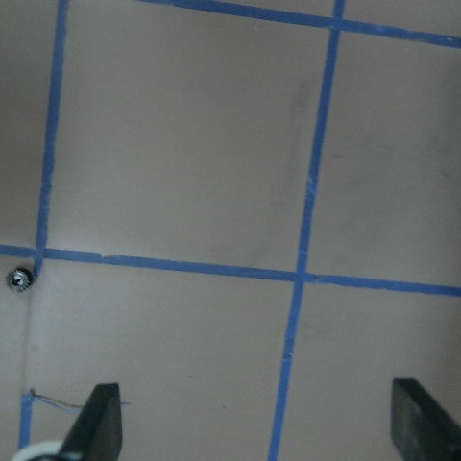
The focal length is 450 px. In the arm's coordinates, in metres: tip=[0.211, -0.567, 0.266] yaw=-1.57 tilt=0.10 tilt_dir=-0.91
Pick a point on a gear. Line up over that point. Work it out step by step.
Gear: pixel (20, 279)
Going straight down, the gripper lands at: (211, 277)
Offset right in the picture ~ -0.177 m
Offset up in the picture ~ 0.004 m
Picture right, in the arm's axes = (cos(yaw), sin(yaw)) = (cos(-1.57), sin(-1.57)) = (0.001, -1.000)
Picture up, in the arm's axes = (-sin(yaw), cos(yaw)) = (1.000, 0.001)
Move = offset right * picture right + offset up * picture up = -0.177 * (0.001, -1.000) + 0.004 * (1.000, 0.001) = (0.004, 0.177) m
Goal = tip + move = (0.211, -0.567) + (0.004, 0.177) = (0.215, -0.390) m
Distance to move = sqrt(0.004**2 + 0.177**2) = 0.177 m
Lined up to begin with (within 0.02 m)? 0.177 >= 0.02, so no
